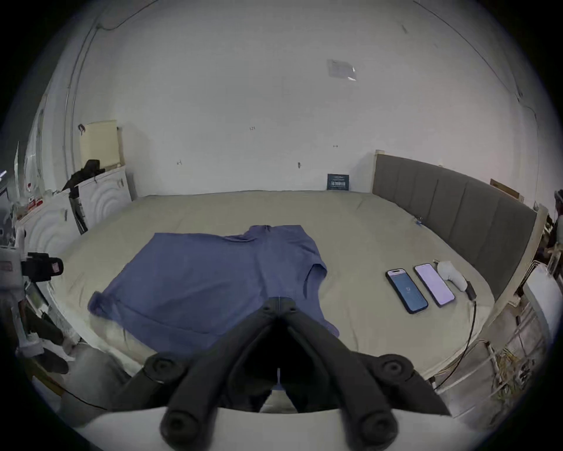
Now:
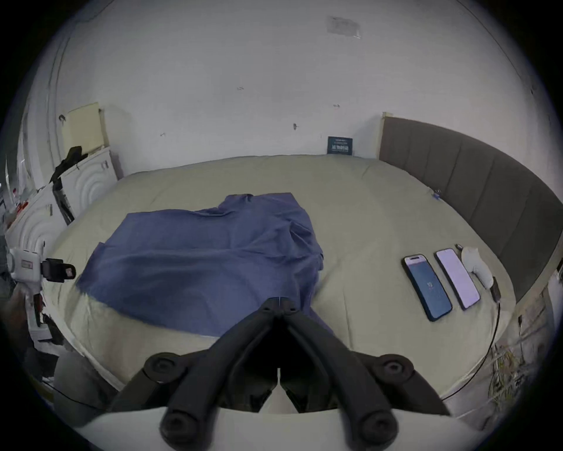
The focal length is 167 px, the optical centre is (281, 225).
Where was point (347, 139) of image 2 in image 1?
[344, 176]
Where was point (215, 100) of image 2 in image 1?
[230, 137]
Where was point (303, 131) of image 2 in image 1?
[305, 168]
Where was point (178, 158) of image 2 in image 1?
[192, 186]
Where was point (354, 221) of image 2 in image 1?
[349, 246]
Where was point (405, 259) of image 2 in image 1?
[388, 272]
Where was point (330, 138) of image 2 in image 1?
[329, 175]
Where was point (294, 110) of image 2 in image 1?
[299, 150]
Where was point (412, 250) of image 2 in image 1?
[394, 265]
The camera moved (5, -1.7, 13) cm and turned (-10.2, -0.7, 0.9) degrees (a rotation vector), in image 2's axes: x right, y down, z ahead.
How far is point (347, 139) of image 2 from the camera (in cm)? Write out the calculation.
In image 1: (344, 176)
Lens distortion: too large to triangulate
Depth by eye: about 99.0 cm
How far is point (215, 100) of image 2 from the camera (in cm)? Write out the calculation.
In image 1: (230, 137)
Lens distortion: too large to triangulate
Depth by eye: about 83.4 cm
